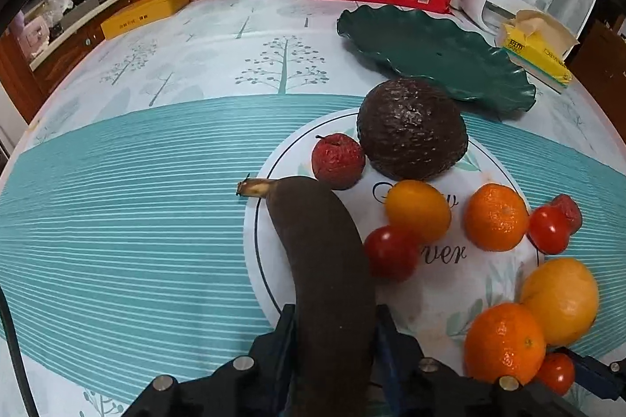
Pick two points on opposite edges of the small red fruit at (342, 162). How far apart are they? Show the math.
Physical size ≈ 3.0 cm
Edges: (312, 152), (363, 169)
Size in pixels = √((363 - 312)² + (169 - 152)²) = 54 px
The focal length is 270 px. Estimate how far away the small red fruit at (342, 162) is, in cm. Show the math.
Distance = focal length · physical size / size in pixels = 270 · 3.0 / 54 = 15.0 cm
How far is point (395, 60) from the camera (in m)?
0.223
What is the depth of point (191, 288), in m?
0.130
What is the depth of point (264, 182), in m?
0.144
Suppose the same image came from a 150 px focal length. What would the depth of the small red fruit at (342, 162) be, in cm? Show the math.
Distance = focal length · physical size / size in pixels = 150 · 3.0 / 54 = 8.3 cm
